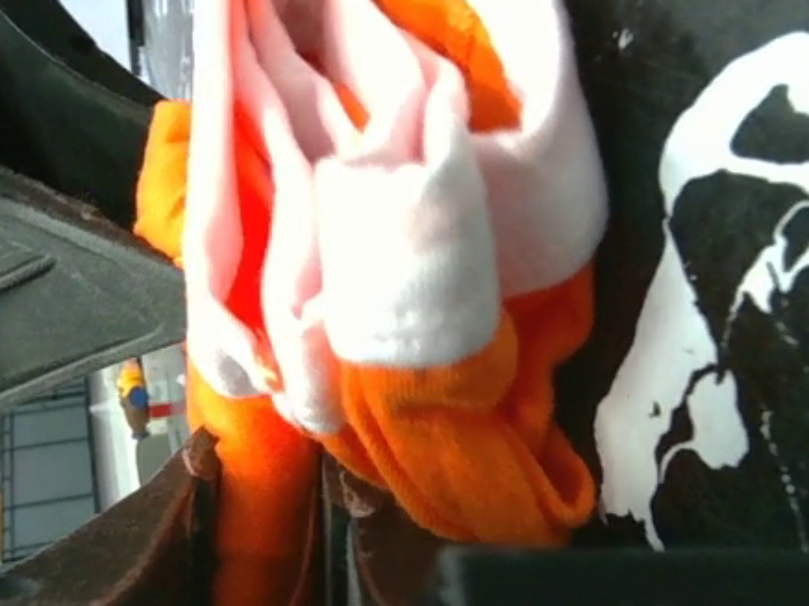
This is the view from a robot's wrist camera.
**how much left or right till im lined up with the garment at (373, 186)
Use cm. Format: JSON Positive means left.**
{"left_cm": -1.3}

